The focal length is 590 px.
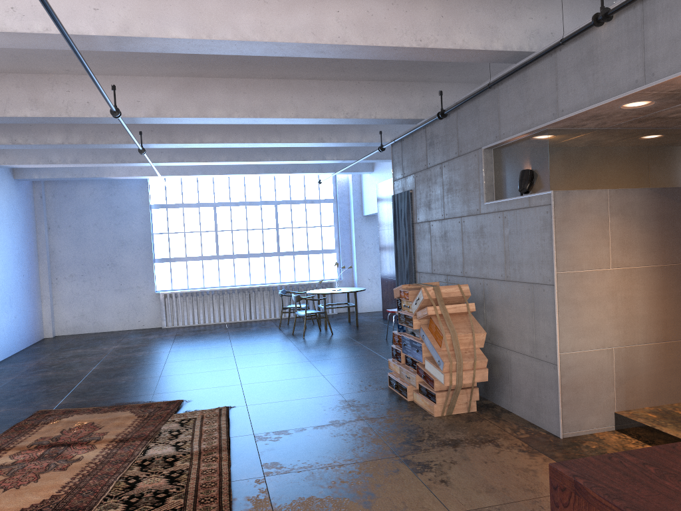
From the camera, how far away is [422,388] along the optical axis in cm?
626

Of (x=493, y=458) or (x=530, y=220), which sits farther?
(x=530, y=220)

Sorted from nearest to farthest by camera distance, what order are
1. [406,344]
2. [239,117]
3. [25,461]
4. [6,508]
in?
[6,508] → [25,461] → [406,344] → [239,117]

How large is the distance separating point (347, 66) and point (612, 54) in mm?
3792

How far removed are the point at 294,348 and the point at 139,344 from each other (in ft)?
11.8

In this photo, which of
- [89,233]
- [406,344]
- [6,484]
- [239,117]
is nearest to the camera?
[6,484]

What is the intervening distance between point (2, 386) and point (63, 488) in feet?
16.2

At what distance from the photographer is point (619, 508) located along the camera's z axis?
173cm

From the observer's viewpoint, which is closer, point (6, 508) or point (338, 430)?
point (6, 508)

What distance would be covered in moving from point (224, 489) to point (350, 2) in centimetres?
403

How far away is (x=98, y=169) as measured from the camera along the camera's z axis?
12.4 meters

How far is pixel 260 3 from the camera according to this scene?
15.7 ft

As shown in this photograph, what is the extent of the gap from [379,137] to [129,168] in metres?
5.93

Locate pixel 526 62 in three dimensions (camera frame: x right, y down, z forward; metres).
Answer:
(1.39, -1.78, 5.10)

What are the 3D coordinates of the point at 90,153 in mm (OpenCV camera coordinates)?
(-4959, -2069, 10599)

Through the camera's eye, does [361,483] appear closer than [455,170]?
Yes

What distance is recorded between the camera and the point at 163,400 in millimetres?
7177

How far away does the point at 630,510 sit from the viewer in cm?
171

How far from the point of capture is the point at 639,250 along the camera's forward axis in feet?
17.3

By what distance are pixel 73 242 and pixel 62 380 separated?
6101 millimetres

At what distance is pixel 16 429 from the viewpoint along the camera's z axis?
6126mm

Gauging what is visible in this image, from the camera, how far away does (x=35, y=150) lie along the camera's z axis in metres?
10.4

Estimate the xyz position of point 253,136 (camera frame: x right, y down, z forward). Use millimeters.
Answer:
(-1785, -2097, 9385)
